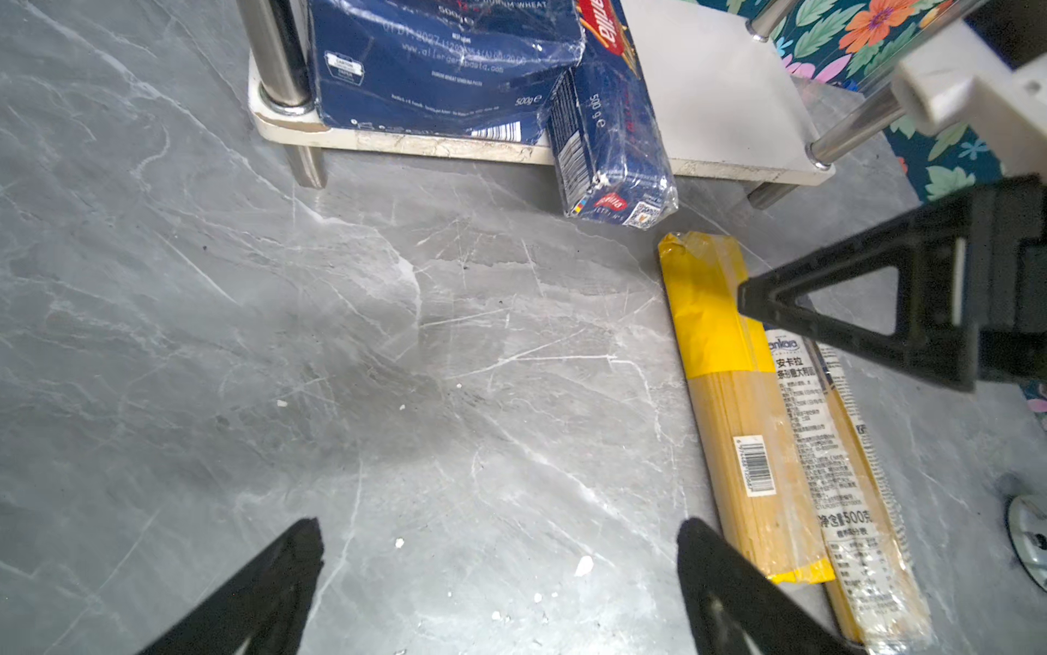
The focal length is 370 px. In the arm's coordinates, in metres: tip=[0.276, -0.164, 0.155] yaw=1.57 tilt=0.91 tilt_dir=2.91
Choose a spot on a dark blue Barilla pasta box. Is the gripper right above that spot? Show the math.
Dark blue Barilla pasta box: pixel (612, 160)
Where the gripper would land: (431, 519)
Error right in the picture ≈ 0.079 m
Error up in the picture ≈ 0.177 m
Picture right, in the arm's axes = (cos(yaw), sin(yaw)) = (cos(1.57), sin(1.57)) = (0.001, 1.000)
Picture up, in the arm's axes = (-sin(yaw), cos(yaw)) = (-1.000, 0.001)
Move = error right × picture right + error up × picture up = 0.079 × (0.001, 1.000) + 0.177 × (-1.000, 0.001) = (-0.177, 0.079) m
Goal = tip + move = (0.276, -0.164) + (-0.177, 0.079) = (0.099, -0.085) m
Length of the move = √((-0.177)² + 0.079²) = 0.194 m
Lined up (within 0.02 m)? 0.194 ≥ 0.02, so no
